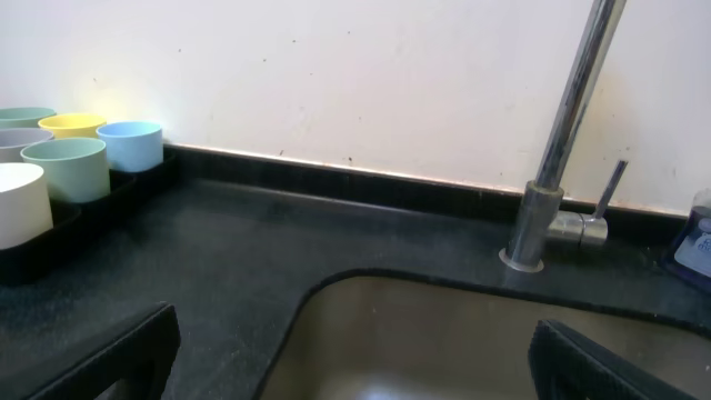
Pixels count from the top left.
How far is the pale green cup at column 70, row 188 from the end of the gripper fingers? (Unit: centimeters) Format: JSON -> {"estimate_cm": 42.9}
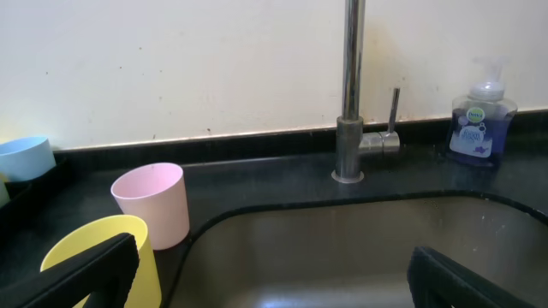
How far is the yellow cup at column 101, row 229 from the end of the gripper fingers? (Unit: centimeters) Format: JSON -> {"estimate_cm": 22.3}
